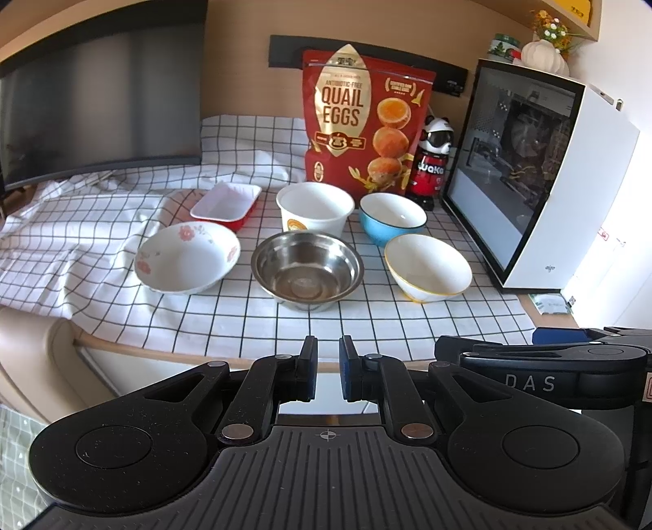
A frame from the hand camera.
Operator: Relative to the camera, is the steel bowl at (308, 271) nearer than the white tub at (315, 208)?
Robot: yes
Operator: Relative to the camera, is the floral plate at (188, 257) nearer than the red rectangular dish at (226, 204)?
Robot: yes
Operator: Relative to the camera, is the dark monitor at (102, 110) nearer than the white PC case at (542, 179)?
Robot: no
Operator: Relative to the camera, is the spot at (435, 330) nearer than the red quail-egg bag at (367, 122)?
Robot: yes
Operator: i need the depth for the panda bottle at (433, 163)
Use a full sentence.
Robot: The camera sees the panda bottle at (433, 163) at a depth of 68.1cm.
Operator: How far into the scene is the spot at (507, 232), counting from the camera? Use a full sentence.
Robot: The spot at (507, 232) lies at roughly 53.0cm from the camera.
